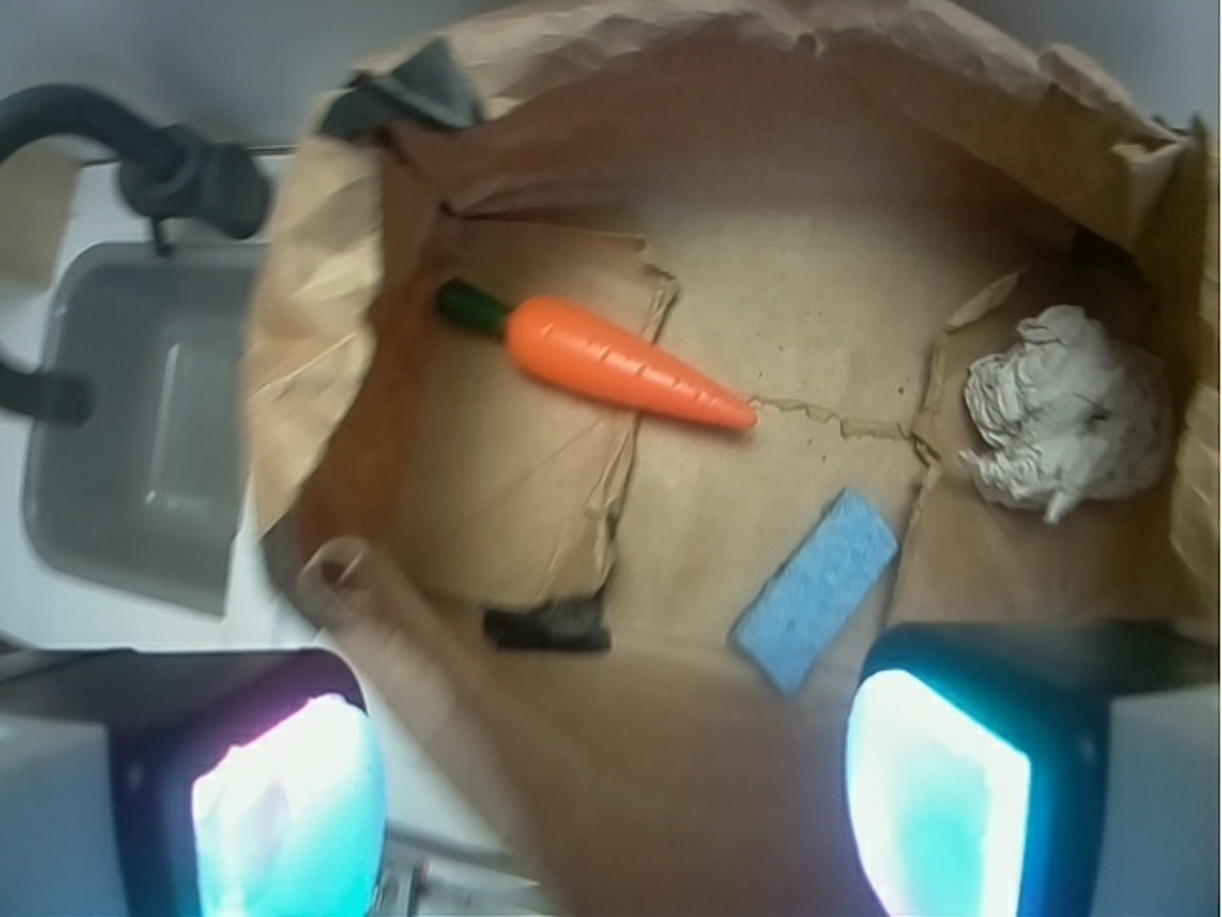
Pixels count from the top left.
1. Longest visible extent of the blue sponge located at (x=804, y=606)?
Probably 2.5 inches.
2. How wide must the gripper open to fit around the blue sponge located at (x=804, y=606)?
It measures about 1.0 inches.
